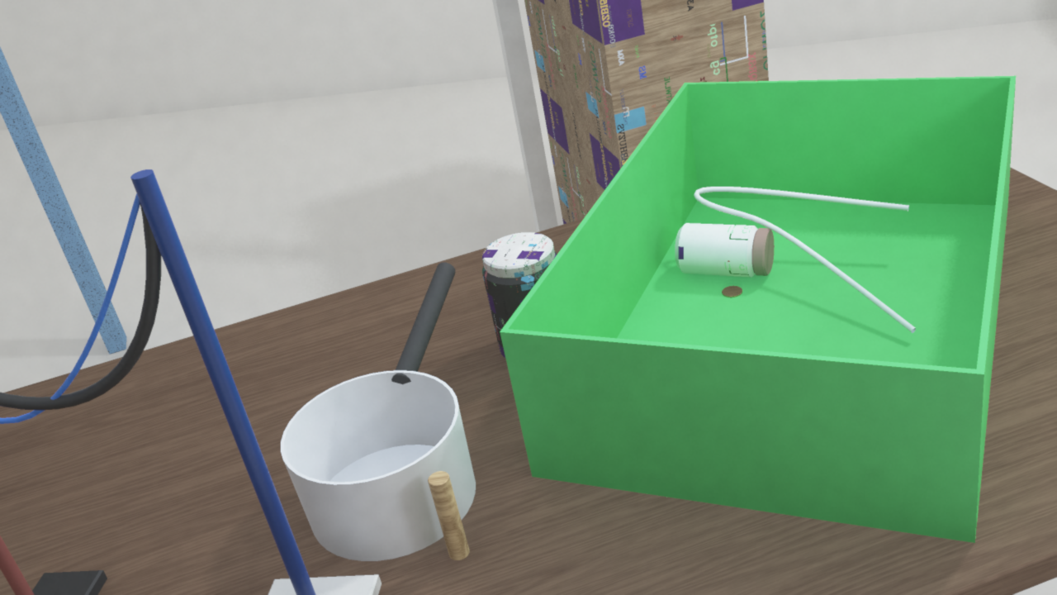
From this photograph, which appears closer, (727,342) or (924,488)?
(924,488)

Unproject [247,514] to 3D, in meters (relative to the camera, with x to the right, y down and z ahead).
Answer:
(-0.282, 0.217, 1.061)

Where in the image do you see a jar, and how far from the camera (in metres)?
(724,249), 1.249 metres

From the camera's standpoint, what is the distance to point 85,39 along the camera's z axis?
4.590 m

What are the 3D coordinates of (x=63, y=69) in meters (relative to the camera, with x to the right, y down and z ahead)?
(-2.058, -1.008, 4.690)

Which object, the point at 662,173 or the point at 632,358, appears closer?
the point at 632,358

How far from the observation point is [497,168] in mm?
3535

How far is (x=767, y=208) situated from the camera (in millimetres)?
1418

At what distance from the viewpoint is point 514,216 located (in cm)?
320.0

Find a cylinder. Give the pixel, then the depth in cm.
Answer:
[448,515], 92.6 cm

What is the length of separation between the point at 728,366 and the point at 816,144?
0.600m

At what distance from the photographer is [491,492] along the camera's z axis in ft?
3.362

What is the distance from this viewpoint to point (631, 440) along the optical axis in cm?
95.7

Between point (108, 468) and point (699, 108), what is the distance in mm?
855

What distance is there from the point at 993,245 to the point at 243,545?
746 mm

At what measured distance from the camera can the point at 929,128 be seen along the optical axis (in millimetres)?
1303

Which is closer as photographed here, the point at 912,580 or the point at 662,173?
the point at 912,580

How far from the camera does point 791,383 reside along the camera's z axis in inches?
33.63

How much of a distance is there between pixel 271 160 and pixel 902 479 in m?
3.417
